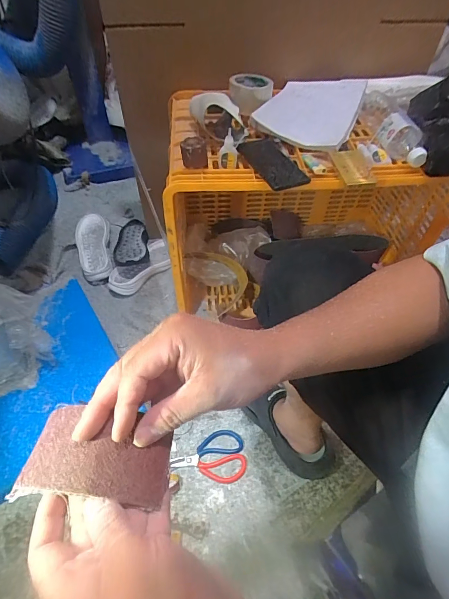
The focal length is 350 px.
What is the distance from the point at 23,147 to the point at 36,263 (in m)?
0.55

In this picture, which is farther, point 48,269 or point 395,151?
point 48,269

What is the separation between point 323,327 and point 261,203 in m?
0.91

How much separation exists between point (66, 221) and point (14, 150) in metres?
0.37

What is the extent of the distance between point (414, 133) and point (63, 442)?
75.0 centimetres

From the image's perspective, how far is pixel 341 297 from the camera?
1.113 feet

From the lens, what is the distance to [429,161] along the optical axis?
0.61 meters

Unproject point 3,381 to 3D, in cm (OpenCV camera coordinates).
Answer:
(-51.4, 19.0, 81.6)

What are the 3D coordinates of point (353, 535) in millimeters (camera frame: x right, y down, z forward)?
(174, 317, 472)

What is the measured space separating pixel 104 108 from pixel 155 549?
5.435 ft

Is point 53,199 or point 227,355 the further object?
point 53,199

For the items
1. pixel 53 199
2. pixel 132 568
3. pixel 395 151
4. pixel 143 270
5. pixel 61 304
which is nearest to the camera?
pixel 132 568

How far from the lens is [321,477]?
76.0cm

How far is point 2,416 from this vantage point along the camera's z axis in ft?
2.57

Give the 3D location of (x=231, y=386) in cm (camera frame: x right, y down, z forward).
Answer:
(0.5, 5.8, 23.7)

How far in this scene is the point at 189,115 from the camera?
813mm

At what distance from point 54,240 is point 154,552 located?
120.7cm

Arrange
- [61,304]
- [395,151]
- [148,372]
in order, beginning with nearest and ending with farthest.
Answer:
[148,372], [395,151], [61,304]

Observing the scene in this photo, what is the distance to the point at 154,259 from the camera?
1134 millimetres

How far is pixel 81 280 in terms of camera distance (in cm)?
109.4

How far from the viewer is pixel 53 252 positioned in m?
1.16

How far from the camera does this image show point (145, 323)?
3.339ft
